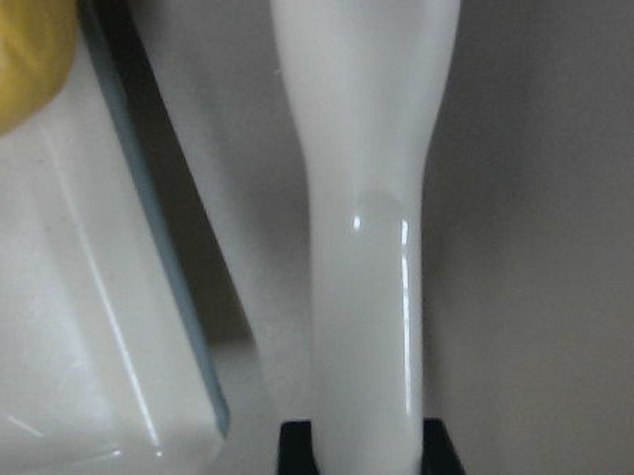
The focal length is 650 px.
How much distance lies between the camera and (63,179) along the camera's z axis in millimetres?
196

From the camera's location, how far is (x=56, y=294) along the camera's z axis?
0.20 meters

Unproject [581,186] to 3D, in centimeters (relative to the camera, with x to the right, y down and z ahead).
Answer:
(8.5, -1.7, 21.0)

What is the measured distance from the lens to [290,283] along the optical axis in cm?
21.0

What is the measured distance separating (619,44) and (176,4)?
134 mm

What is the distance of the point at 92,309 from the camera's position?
0.677ft

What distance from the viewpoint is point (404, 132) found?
0.402ft

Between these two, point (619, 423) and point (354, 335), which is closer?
point (354, 335)

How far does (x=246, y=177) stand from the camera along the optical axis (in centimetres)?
20.0

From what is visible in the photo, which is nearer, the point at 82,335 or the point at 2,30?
the point at 2,30

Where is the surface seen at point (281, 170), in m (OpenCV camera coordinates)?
(-0.011, -0.021, 0.201)

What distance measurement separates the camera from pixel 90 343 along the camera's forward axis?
0.685 ft

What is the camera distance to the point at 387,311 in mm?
126

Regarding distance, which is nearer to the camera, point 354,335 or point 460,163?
point 354,335

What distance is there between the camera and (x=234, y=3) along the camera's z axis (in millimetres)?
187

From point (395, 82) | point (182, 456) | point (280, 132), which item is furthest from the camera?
point (182, 456)

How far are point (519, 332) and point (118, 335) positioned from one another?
0.13 m

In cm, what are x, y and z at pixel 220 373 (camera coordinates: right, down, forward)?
(-3.2, 4.5, 21.5)

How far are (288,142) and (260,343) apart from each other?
66 mm

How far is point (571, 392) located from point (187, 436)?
5.22 inches

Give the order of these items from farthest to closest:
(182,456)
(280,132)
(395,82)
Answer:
1. (182,456)
2. (280,132)
3. (395,82)

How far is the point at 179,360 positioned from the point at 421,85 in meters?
0.13

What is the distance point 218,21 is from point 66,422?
13.7 centimetres
